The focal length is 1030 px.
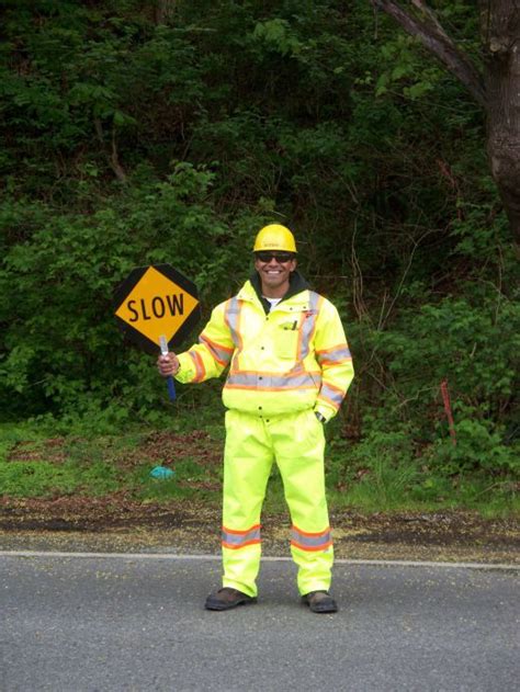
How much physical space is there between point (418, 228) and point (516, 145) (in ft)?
17.3

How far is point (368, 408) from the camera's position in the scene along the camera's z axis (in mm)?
9680

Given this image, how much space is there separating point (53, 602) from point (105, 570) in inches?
24.2

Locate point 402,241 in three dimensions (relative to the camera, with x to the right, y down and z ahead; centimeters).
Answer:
(180, -132, 1306)

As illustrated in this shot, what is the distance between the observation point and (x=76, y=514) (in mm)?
7789

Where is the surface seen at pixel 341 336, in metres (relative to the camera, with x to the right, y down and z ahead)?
(0.44, -0.05, 5.60)

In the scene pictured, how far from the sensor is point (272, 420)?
5.45 m

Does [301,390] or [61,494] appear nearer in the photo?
[301,390]

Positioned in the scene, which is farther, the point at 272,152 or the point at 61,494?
the point at 272,152

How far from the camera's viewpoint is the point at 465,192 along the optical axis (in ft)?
40.1

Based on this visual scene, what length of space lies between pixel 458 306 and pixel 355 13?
692 centimetres

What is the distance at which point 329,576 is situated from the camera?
558cm

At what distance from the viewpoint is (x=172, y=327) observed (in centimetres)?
608

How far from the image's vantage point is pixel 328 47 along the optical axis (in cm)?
1445

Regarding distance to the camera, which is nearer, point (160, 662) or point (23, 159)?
point (160, 662)

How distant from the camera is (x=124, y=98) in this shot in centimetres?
1510

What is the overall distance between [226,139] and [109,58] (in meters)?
2.01

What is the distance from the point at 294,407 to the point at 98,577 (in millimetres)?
1741

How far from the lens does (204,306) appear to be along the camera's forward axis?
38.2ft

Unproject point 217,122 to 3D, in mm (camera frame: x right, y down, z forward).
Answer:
(-611, -3240, 14953)

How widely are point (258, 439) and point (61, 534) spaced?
2349 millimetres

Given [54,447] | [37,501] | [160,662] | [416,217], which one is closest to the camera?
[160,662]

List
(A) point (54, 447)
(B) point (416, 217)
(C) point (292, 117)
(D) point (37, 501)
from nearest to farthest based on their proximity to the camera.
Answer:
(D) point (37, 501), (A) point (54, 447), (B) point (416, 217), (C) point (292, 117)
